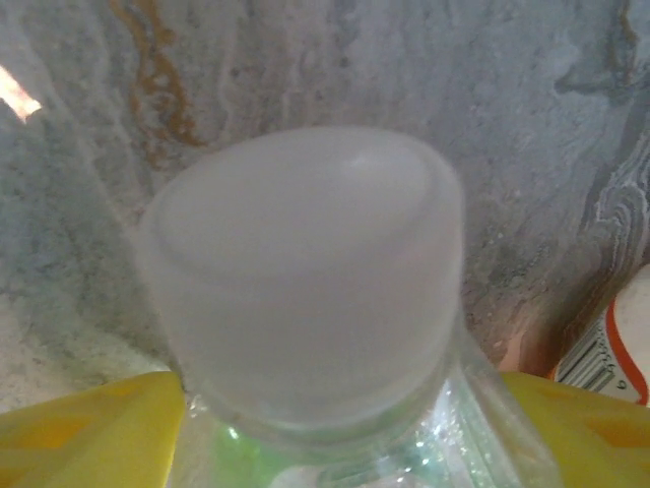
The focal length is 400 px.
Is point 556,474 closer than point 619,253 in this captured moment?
Yes

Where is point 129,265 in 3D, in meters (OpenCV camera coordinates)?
(-0.037, 0.004, 0.073)

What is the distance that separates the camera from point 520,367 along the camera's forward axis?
0.414 feet

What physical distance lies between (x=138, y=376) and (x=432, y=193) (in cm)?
7.3

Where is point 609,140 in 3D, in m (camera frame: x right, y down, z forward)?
(0.059, -0.022, 0.083)

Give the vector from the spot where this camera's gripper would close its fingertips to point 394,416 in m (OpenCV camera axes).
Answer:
(0.014, 0.005, 0.000)

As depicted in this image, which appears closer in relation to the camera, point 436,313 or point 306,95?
point 306,95

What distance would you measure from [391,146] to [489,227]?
3.3 cm

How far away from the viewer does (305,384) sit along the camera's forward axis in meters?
0.08

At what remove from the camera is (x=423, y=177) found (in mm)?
75

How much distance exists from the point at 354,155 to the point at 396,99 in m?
0.01

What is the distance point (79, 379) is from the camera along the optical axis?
86 millimetres

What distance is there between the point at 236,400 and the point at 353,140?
59 millimetres

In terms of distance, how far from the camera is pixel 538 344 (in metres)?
0.12

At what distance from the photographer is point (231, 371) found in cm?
8.0

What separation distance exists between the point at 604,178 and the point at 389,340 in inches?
2.39

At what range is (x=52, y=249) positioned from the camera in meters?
0.07

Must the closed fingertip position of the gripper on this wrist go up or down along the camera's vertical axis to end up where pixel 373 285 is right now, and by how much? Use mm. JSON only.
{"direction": "up", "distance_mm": 27}

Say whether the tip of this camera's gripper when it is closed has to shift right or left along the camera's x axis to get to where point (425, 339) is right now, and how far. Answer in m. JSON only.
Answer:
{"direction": "right", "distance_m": 0.020}

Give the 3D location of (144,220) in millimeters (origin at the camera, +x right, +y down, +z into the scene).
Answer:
(-32, -4, 69)

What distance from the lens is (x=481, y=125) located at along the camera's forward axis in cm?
7.4

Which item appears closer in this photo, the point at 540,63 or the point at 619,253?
the point at 540,63

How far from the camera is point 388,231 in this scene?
75mm

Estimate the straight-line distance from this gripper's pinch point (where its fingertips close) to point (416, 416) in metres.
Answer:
0.02
